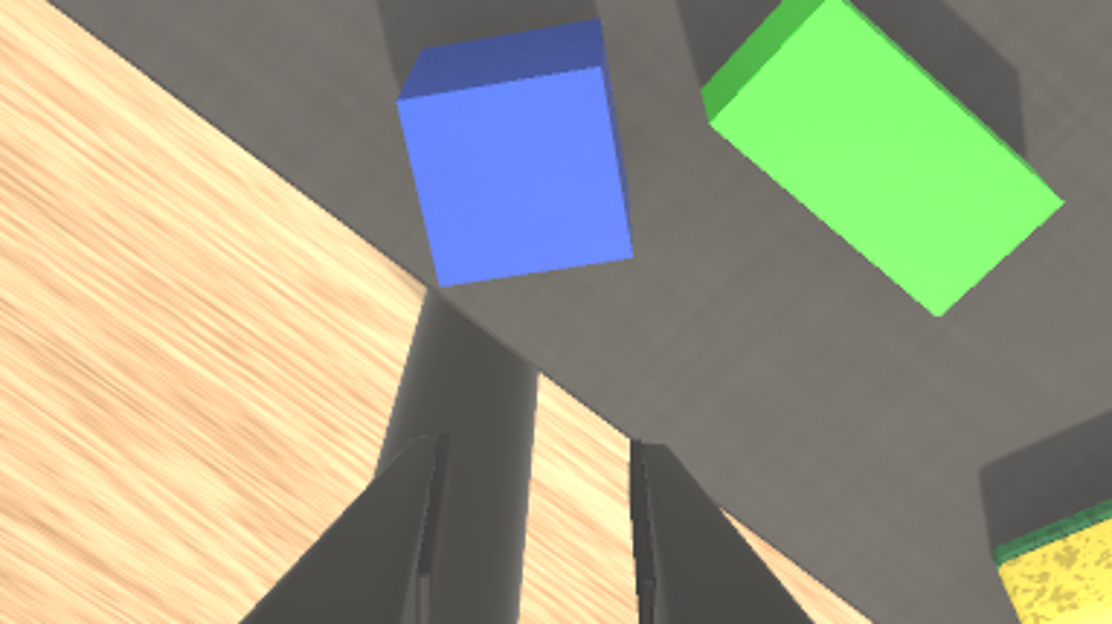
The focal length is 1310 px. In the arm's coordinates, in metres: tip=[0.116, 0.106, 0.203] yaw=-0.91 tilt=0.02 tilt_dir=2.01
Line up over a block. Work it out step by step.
Block: at (518, 155)
Where the gripper would land: (561, 166)
Offset right in the image ~ -0.009 m
Offset up in the image ~ 0.002 m
Image right, in the arm's axes = (cos(yaw), sin(yaw)) = (cos(-0.91), sin(-0.91)) = (0.614, -0.790)
Image up, in the arm's axes = (-sin(yaw), cos(yaw)) = (0.790, 0.614)
Move = offset right * image right + offset up * image up = -0.009 * (0.614, -0.790) + 0.002 * (0.790, 0.614) = (-0.004, 0.008) m
Target = tip + move = (0.116, 0.106) + (-0.004, 0.008) = (0.112, 0.114) m
Distance to move = sqrt((-0.004)**2 + 0.008**2) = 0.009 m
Already lined up (within 0.02 m)? 0.009 < 0.02, so yes
